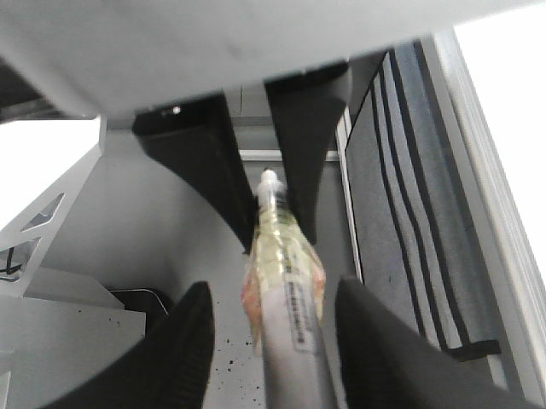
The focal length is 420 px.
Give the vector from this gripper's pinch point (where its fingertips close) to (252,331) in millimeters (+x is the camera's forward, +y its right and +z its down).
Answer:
(11, -8, 10)

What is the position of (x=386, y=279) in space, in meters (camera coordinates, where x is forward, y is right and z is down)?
(0.562, 0.148, 0.112)

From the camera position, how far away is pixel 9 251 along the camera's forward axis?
17.34 inches

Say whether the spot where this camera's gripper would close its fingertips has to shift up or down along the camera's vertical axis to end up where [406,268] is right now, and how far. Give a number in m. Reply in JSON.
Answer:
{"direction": "down", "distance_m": 0.056}

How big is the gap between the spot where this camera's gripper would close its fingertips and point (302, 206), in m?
0.036

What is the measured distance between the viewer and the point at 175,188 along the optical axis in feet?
3.932

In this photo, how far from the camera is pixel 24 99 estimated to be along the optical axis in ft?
0.331

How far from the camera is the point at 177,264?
109.5 cm

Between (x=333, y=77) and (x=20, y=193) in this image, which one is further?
(x=20, y=193)

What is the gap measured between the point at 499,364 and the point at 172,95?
0.386 meters

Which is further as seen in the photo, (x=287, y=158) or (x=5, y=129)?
(x=5, y=129)

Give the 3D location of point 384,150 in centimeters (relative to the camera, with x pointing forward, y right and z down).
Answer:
(55.9, 14.4, -6.0)

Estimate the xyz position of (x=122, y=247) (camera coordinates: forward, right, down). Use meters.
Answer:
(1.104, -0.406, 0.137)

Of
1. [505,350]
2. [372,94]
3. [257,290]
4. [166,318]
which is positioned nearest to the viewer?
[166,318]

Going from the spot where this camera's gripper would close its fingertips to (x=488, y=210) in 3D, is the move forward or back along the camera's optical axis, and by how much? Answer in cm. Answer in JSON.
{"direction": "forward", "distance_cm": 18.4}

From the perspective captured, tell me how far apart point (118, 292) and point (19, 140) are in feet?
1.857

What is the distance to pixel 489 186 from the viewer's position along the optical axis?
0.305 metres

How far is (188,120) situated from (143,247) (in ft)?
3.498

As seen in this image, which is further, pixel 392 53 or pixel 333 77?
pixel 392 53

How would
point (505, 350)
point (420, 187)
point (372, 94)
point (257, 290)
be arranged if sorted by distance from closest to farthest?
point (257, 290) → point (505, 350) → point (420, 187) → point (372, 94)

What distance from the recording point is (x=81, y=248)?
3.598 feet

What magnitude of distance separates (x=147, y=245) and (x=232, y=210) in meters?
1.038

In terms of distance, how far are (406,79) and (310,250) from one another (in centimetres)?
43.1

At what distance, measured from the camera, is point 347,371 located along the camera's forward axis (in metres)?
0.103

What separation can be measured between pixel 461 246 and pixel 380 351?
35.5 cm

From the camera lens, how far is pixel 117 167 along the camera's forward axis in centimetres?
121.4

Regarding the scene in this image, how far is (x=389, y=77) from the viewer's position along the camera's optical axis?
0.554m
